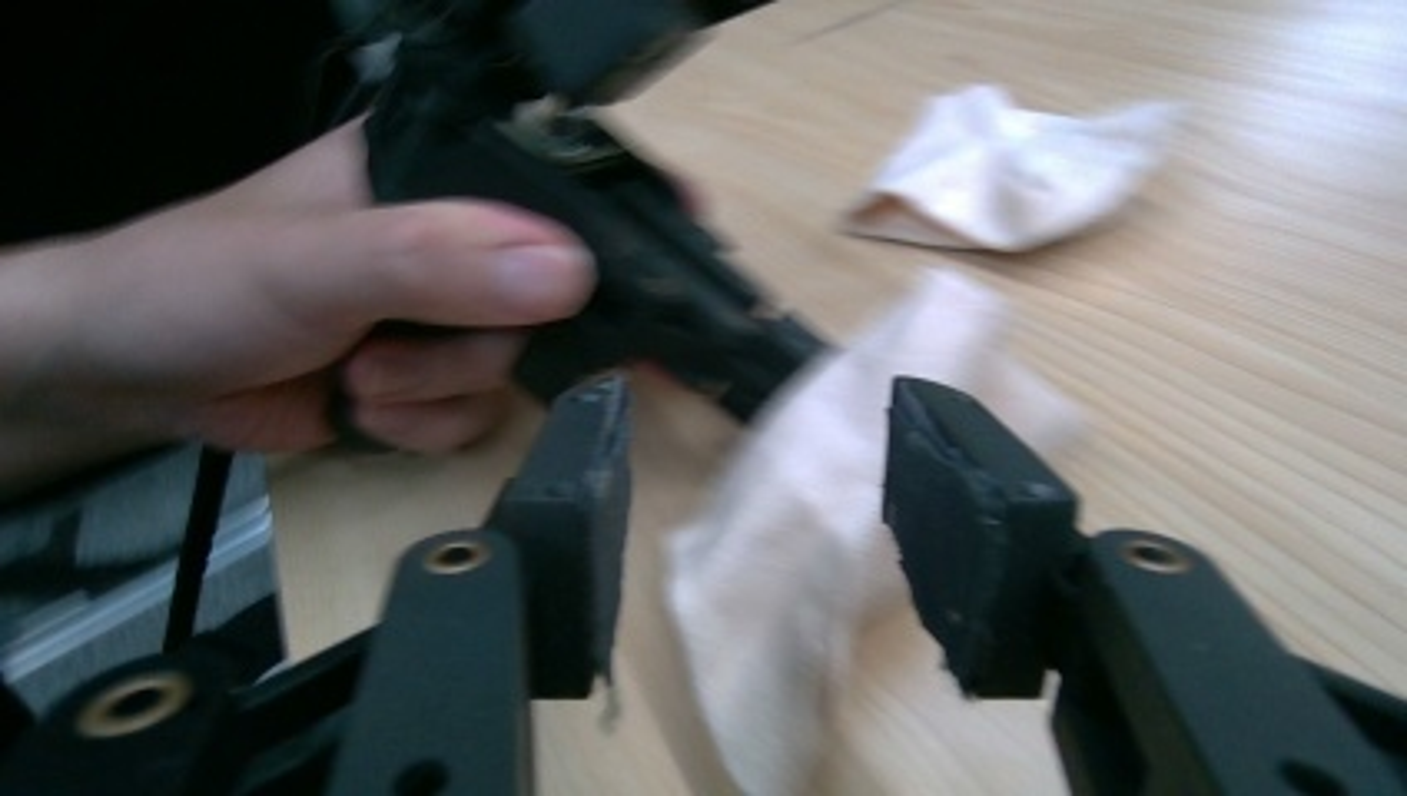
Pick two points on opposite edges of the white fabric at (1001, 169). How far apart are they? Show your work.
Real size: about 8.7 cm
Edges: (886, 159), (1140, 183)
Size in the image = sqrt((1140 - 886)^2 + (183 - 159)^2) = 255 px
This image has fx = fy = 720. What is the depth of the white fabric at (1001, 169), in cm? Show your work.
Depth = focal length * real size / size in the image = 720 * 8.7 / 255 = 24.6 cm
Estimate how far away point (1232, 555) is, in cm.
15.5
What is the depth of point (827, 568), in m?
0.138
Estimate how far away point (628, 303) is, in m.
0.160
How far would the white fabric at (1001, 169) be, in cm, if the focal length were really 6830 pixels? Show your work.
Depth = focal length * real size / size in the image = 6830 * 8.7 / 255 = 233.0 cm
